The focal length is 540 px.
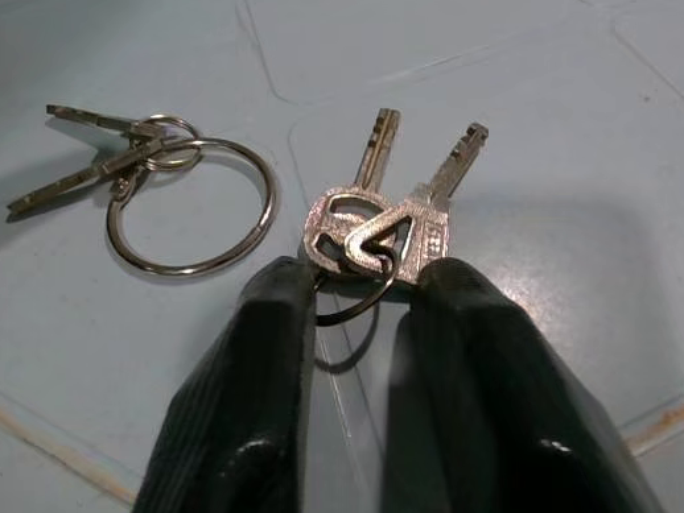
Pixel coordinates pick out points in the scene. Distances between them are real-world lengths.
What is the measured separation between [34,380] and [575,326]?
0.108 meters

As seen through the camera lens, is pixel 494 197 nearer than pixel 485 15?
Yes

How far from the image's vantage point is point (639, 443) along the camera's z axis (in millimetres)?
96

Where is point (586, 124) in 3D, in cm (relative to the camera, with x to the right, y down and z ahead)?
(6.2, -3.3, 13.8)

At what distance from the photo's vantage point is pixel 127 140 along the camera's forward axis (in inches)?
5.54

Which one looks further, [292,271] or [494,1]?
[494,1]

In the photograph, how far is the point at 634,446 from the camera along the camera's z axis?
0.314 ft

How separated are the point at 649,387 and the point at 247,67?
0.127m

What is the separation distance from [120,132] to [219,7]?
0.199 ft

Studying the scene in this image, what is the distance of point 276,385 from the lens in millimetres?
65

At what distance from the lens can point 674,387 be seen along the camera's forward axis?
0.101 meters

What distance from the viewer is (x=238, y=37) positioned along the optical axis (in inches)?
6.43

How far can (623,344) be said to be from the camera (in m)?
0.106

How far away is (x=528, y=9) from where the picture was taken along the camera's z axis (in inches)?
6.41

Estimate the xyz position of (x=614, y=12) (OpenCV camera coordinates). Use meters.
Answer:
(0.080, -0.072, 0.160)

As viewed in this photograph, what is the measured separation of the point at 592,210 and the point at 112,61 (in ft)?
0.460

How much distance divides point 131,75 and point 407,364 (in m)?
0.117

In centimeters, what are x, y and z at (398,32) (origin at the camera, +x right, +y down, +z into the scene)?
(1.7, -6.7, 15.9)

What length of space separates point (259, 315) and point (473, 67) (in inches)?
4.29

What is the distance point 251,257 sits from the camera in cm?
12.0

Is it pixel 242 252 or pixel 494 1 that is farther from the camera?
pixel 494 1
